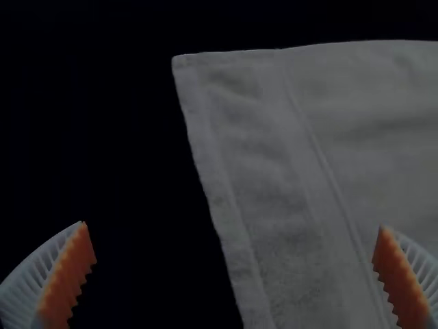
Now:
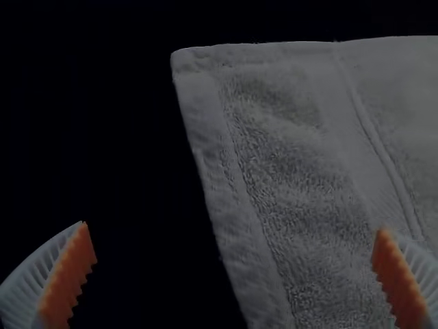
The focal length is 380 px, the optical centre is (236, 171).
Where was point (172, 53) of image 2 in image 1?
[172, 58]
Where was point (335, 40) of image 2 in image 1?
[277, 48]
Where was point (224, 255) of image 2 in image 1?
[196, 165]
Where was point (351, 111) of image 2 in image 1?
[283, 90]
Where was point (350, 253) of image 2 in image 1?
[275, 170]
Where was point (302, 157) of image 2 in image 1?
[247, 115]
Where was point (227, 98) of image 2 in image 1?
[204, 83]
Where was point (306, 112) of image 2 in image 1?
[253, 90]
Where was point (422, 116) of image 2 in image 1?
[338, 94]
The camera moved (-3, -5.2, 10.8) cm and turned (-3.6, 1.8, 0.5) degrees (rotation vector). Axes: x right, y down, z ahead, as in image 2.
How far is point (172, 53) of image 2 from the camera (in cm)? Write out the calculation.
Match in image 1: (172, 58)
Lens distortion: too large to triangulate
Estimated depth ~ 18.3 cm
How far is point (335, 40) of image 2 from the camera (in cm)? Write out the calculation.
Match in image 1: (277, 48)
Lens distortion: too large to triangulate
Estimated depth ~ 20.1 cm
